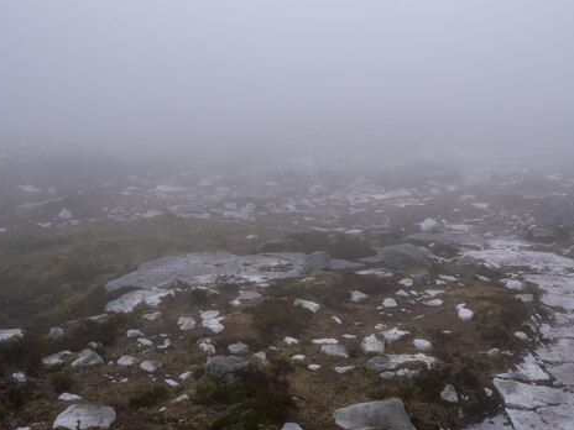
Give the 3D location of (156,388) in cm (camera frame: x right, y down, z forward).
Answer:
(-264, 354, 940)

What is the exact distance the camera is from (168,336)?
41.4 ft

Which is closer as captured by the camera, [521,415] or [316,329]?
[521,415]

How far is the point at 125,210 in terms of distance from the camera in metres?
36.0

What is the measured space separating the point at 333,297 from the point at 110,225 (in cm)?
1913

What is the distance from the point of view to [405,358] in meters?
10.5

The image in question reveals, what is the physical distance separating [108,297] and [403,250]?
11.7 metres

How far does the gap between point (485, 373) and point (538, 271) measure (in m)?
10.1

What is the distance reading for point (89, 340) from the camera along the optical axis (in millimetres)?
12084

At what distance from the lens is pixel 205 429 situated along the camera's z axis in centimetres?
786

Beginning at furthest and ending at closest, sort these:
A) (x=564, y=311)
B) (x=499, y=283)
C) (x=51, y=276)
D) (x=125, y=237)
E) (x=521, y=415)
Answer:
(x=125, y=237) > (x=51, y=276) > (x=499, y=283) > (x=564, y=311) > (x=521, y=415)

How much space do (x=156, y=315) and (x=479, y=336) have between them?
30.5ft

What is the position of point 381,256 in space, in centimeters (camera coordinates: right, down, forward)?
(426, 186, 2034)

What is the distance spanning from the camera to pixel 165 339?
12477mm

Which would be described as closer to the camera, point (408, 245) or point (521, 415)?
point (521, 415)

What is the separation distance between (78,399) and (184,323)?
444 cm

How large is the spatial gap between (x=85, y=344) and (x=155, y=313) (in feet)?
8.63

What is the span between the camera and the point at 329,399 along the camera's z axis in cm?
885

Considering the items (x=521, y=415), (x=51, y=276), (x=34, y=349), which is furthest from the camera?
(x=51, y=276)

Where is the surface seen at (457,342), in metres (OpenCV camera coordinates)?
(4.34, 3.27, 11.47)

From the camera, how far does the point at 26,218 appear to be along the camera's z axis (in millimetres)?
32524

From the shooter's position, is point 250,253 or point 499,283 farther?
point 250,253

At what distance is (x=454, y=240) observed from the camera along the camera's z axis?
80.3 ft
